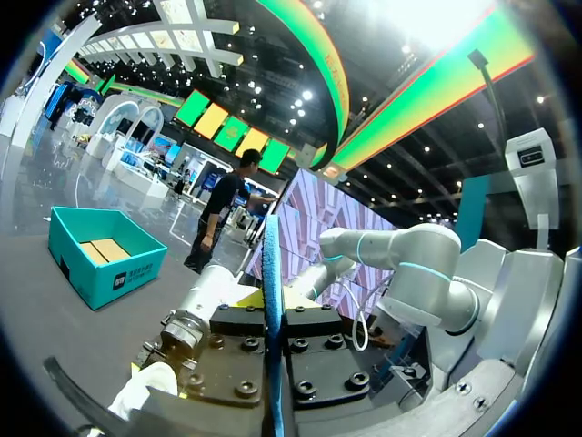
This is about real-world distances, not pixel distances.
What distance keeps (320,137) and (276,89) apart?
7.788ft

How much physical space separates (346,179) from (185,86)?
8033mm

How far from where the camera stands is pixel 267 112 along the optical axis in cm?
647.2

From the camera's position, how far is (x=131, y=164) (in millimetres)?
4030

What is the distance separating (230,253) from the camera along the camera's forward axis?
4401mm

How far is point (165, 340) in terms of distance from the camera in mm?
243

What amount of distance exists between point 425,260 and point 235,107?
8327 millimetres

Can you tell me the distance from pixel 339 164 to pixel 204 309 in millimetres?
6969

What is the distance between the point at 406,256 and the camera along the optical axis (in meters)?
0.294

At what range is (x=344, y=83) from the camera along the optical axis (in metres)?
3.675

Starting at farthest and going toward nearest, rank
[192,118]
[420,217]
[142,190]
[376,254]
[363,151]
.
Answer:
[420,217] → [192,118] → [363,151] → [142,190] → [376,254]

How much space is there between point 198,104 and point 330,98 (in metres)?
5.127

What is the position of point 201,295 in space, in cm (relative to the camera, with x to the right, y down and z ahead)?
(-18.6, 17.9, 38.7)

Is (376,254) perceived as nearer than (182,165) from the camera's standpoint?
Yes

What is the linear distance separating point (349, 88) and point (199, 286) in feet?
18.312

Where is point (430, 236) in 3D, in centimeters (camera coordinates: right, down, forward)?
(25.2, 3.3, 25.8)

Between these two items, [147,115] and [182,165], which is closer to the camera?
[147,115]

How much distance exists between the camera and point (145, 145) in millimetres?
4522

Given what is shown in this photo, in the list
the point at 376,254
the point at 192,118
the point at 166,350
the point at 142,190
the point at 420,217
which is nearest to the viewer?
the point at 166,350

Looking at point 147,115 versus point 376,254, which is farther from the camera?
point 147,115

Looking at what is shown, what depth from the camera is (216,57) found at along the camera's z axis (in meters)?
3.967

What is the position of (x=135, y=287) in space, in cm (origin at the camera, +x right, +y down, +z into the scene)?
(-48.2, 23.1, 46.4)

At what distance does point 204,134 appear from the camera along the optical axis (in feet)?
21.079
